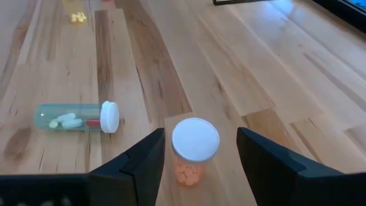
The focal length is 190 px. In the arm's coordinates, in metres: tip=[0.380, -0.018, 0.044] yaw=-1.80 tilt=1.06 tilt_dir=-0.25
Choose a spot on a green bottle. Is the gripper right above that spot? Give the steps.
Green bottle: at (76, 116)
Going straight down, the gripper lands at: (204, 134)
Offset right in the image ~ -0.108 m
Offset up in the image ~ 0.042 m
Image right, in the arm's axes = (cos(yaw), sin(yaw)) = (cos(-1.80), sin(-1.80)) = (-0.227, -0.974)
Image up, in the arm's axes = (-sin(yaw), cos(yaw)) = (0.974, -0.227)
Move = offset right * image right + offset up * image up = -0.108 * (-0.227, -0.974) + 0.042 * (0.974, -0.227) = (0.065, 0.096) m
Goal = tip + move = (0.380, -0.018) + (0.065, 0.096) = (0.445, 0.078) m
Distance to move = sqrt(0.065**2 + 0.096**2) = 0.116 m
Lined up (within 0.02 m)? 0.116 >= 0.02, so no
